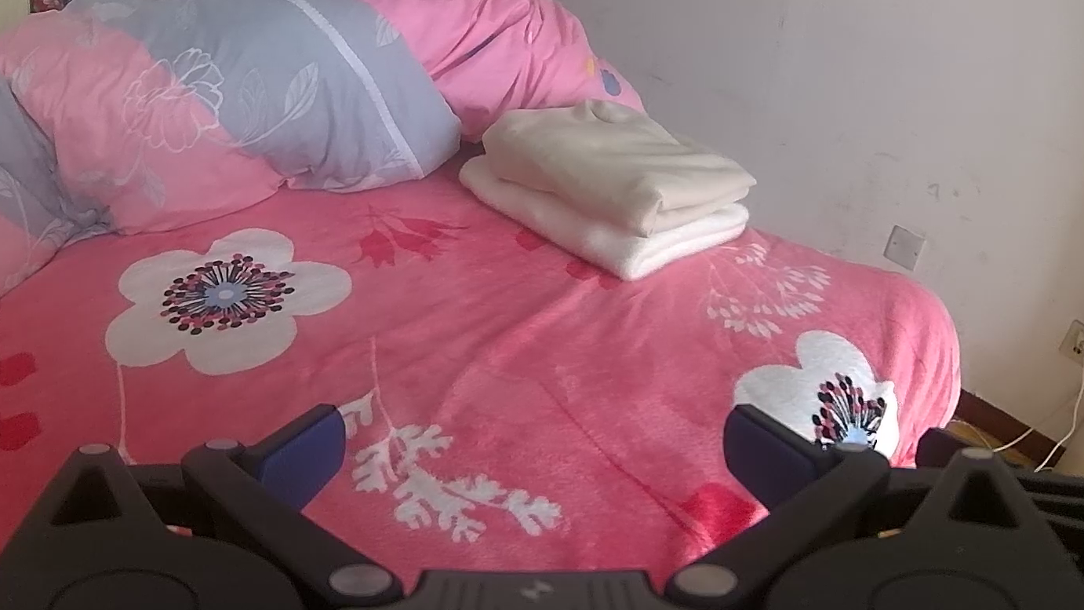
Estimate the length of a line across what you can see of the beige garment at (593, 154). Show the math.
Physical size ≈ 27.0 cm
Endpoints: (503, 115), (717, 209)
Size in pixels = sqrt((717 - 503)^2 + (209 - 115)^2) = 234 px
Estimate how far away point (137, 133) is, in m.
0.497
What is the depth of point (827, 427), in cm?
41.6
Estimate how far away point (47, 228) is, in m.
0.499
